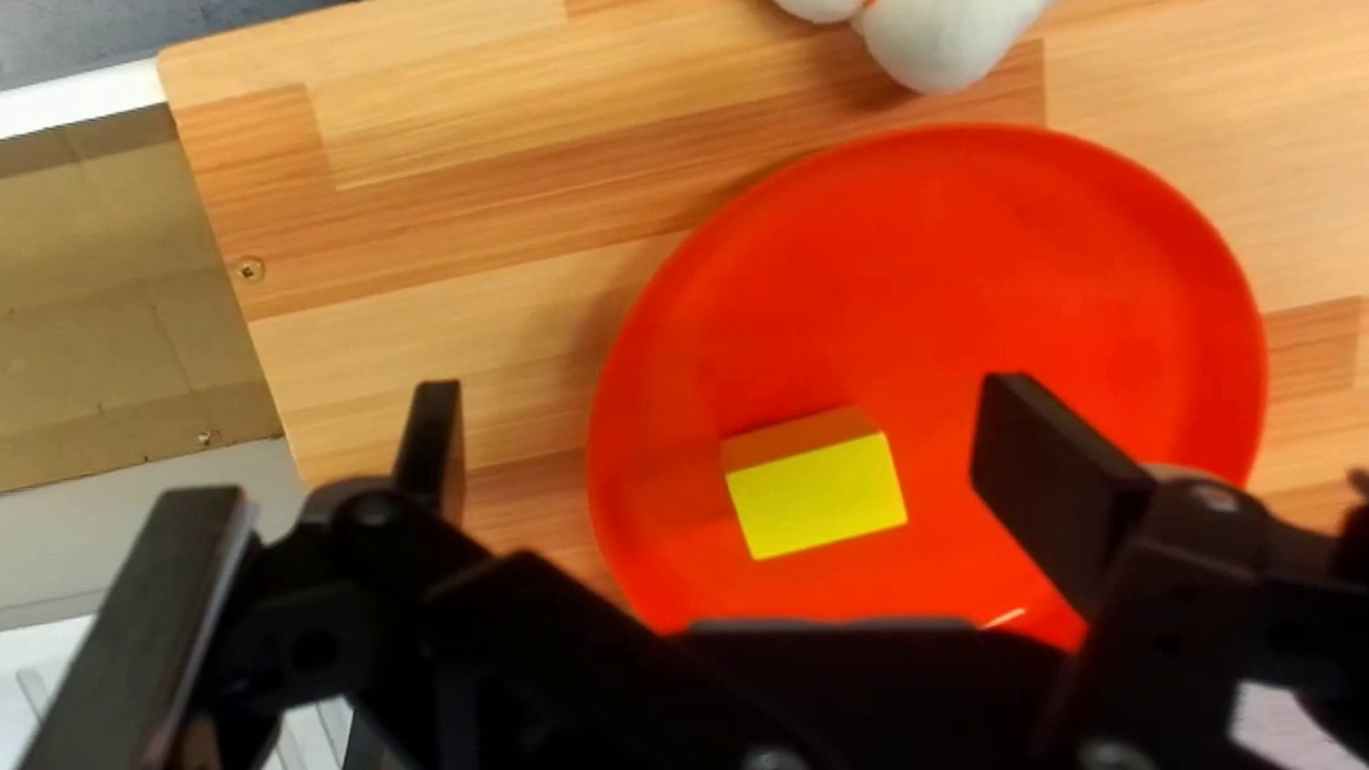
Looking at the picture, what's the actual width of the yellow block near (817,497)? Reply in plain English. That'd be about 42 mm.
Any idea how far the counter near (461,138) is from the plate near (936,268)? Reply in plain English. Somewhere around 136 mm.
